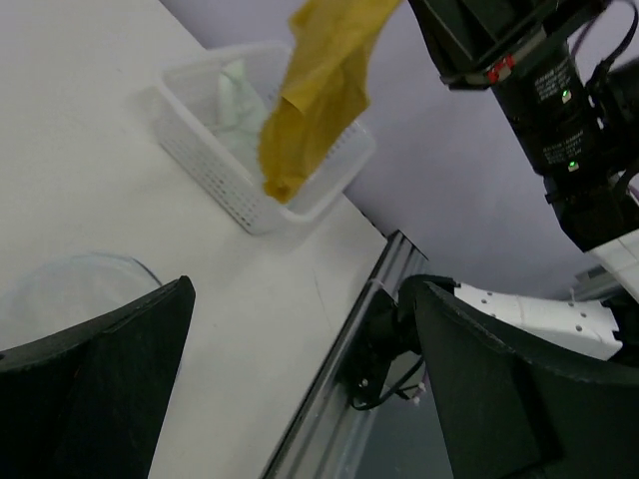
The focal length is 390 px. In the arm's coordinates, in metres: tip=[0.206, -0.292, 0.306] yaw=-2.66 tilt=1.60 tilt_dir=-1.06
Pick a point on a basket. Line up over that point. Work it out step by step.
Basket: pixel (232, 180)
Where the gripper would land: (104, 447)
Error right in the picture ≈ 0.026 m
Error up in the picture ≈ 0.293 m
Picture right, in the arm's axes = (cos(yaw), sin(yaw)) = (cos(-2.66), sin(-2.66)) = (-0.886, -0.463)
Picture up, in the arm's axes = (-sin(yaw), cos(yaw)) = (0.463, -0.886)
Move = error right · picture right + error up · picture up = 0.026 · (-0.886, -0.463) + 0.293 · (0.463, -0.886) = (0.113, -0.272) m
Target = tip + move = (0.206, -0.292) + (0.113, -0.272) = (0.319, -0.564) m
Distance to move = √(0.113² + (-0.272)²) = 0.295 m
Lined up to begin with (within 0.02 m)? 0.295 ≥ 0.02, so no
